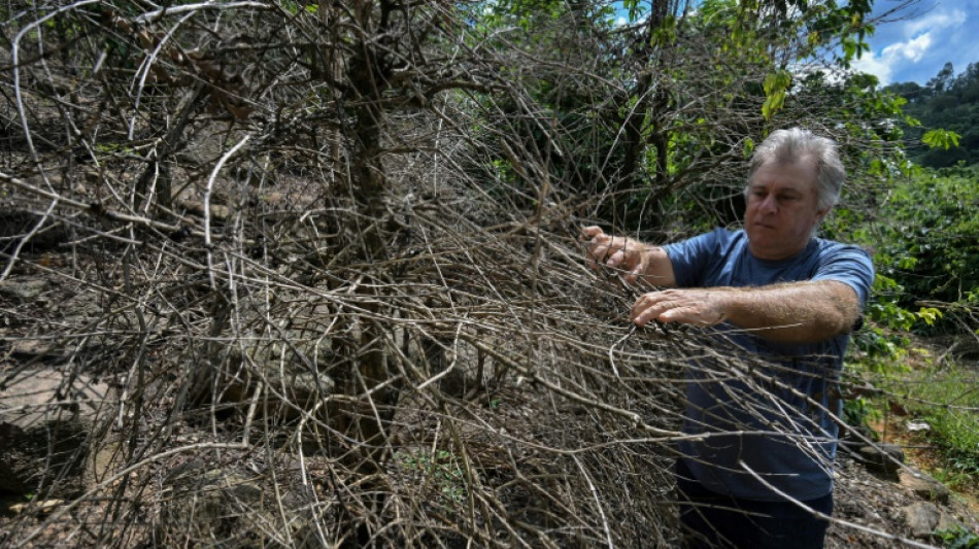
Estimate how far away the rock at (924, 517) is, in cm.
399.0
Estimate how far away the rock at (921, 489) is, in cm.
471.1
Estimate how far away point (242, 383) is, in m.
1.476
